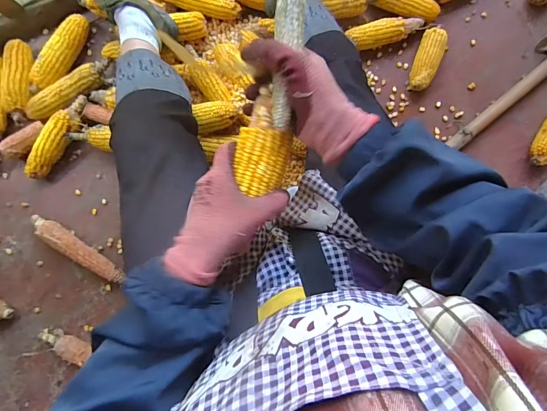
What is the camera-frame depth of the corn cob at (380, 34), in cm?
80.6
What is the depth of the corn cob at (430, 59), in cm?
80.5
